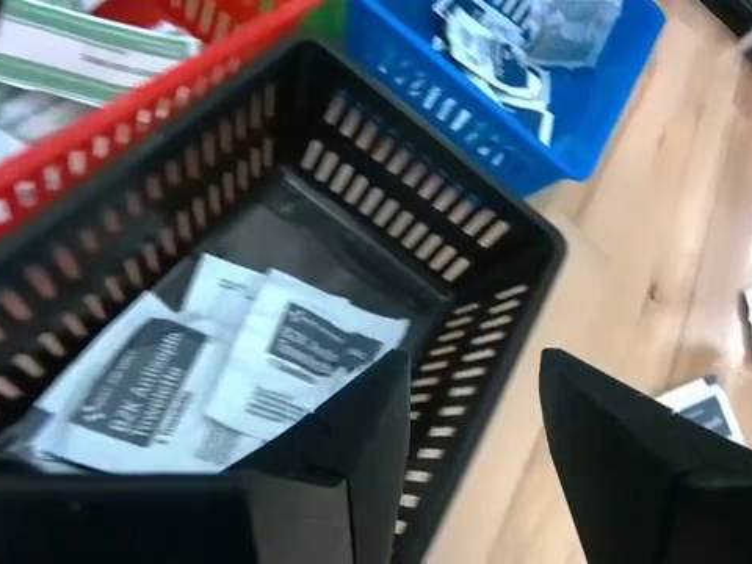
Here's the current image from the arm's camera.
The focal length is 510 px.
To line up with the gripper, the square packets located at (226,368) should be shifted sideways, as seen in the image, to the right.
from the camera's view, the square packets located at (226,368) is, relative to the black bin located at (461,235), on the left.
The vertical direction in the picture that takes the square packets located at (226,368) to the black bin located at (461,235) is up.
